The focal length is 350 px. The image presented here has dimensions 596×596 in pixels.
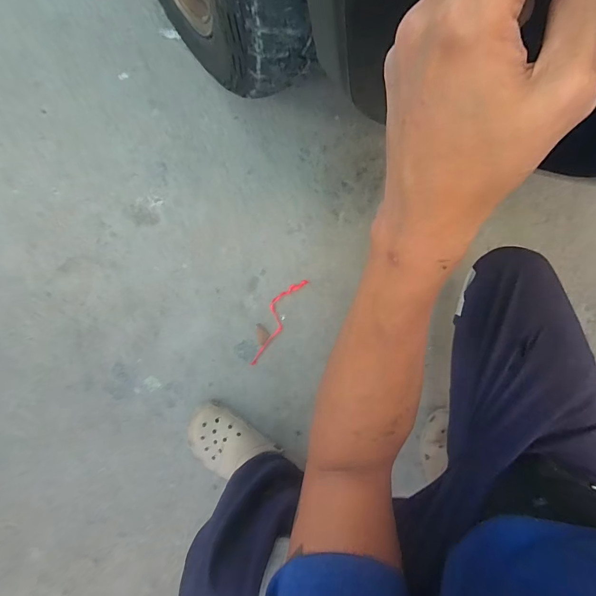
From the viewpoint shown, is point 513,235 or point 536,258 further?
point 513,235

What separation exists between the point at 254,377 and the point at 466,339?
0.415 metres

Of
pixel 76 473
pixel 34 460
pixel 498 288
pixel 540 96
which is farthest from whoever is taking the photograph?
pixel 34 460

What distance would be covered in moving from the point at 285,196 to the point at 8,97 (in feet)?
1.993

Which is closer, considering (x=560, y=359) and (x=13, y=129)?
(x=560, y=359)

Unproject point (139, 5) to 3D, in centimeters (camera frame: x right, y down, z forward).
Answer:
(-33.2, -61.4, 74.0)

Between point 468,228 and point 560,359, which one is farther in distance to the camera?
point 560,359

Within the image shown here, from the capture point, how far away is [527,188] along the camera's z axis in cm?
76.5

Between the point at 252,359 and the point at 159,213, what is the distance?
0.363 metres

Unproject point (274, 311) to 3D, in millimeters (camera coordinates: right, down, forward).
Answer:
(-50, 28, 744)

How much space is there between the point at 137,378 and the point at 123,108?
0.565 meters

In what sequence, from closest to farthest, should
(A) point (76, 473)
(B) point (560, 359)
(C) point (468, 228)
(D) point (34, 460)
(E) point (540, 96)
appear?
(E) point (540, 96) → (C) point (468, 228) → (B) point (560, 359) → (A) point (76, 473) → (D) point (34, 460)

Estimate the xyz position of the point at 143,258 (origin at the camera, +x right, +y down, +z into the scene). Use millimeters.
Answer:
(-327, -83, 747)

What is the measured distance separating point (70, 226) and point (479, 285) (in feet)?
2.596

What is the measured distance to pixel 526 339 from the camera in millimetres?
501

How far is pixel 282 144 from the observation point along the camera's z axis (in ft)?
2.492

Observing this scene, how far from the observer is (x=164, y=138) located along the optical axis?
29.32 inches

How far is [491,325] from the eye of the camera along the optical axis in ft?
1.726

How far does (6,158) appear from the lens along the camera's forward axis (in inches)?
29.19

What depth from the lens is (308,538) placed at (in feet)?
0.851

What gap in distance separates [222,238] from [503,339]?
1.806 feet

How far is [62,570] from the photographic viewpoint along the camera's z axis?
0.703m

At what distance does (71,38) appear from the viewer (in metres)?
0.736
